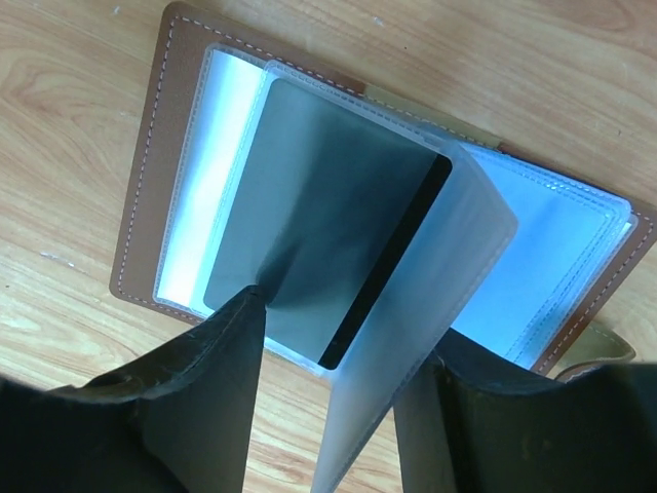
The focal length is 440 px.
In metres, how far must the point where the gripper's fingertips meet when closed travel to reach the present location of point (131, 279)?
0.067

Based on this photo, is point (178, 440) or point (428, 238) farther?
point (428, 238)

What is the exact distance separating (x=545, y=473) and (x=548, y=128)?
0.109 m

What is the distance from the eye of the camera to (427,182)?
12.6 centimetres

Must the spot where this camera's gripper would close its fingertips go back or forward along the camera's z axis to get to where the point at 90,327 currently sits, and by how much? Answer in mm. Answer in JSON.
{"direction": "forward", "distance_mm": 24}

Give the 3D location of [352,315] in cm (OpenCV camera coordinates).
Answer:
(0.8, 2.4, 15.1)

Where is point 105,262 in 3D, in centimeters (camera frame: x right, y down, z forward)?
(-8.2, 0.6, 16.0)

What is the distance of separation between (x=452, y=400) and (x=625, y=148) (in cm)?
10.6

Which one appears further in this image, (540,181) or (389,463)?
(389,463)

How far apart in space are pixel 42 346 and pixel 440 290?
0.169m

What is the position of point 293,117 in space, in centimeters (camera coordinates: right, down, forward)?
(-1.0, -3.7, 12.7)

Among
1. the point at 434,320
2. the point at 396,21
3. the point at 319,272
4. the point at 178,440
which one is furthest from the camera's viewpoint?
the point at 319,272

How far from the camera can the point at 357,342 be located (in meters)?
0.151

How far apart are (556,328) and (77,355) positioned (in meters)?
0.185

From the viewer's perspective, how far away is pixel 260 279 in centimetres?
15.2

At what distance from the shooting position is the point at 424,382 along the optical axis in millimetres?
86

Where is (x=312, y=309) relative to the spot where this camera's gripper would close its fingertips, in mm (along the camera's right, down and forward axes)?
(2, 5, 3)

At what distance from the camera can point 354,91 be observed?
128 millimetres

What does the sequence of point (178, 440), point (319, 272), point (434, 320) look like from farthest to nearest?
1. point (319, 272)
2. point (434, 320)
3. point (178, 440)

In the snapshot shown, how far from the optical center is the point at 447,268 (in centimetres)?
9.8

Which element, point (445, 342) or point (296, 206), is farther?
point (296, 206)

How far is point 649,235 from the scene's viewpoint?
13.9cm

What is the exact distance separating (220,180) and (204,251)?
2.7 cm

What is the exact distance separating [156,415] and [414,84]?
108mm

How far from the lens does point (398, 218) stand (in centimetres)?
13.2

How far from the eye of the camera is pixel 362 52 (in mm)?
123

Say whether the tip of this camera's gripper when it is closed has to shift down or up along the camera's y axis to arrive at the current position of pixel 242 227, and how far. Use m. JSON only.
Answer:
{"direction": "up", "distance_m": 0.023}
